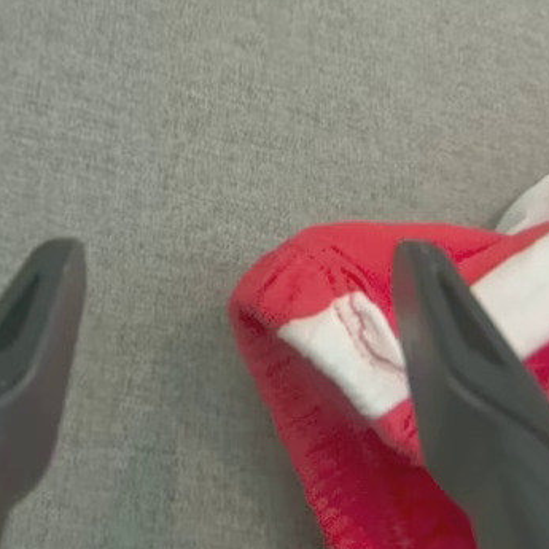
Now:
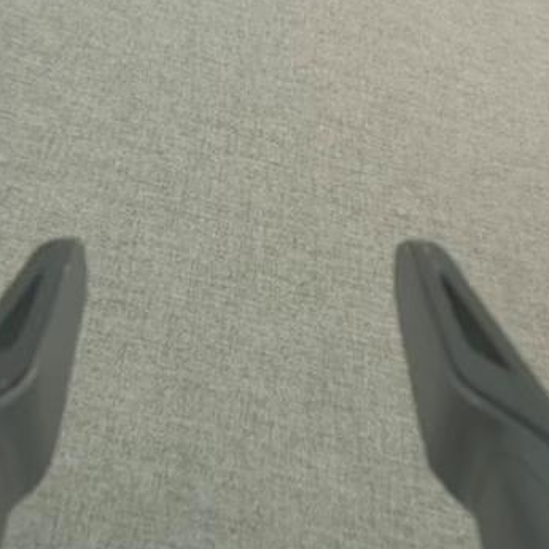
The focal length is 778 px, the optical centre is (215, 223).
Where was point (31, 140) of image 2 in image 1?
out of view
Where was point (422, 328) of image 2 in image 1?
on the gripper
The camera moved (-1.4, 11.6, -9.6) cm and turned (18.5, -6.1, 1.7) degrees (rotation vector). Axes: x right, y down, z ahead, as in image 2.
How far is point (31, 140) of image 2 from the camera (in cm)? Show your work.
Match in image 1: out of view, so can't triangulate
Depth by eye ≈ 22.3 cm
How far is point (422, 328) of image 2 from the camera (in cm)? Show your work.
Match in image 1: it moves with the camera, so can't triangulate
Depth by eye ≈ 9.3 cm
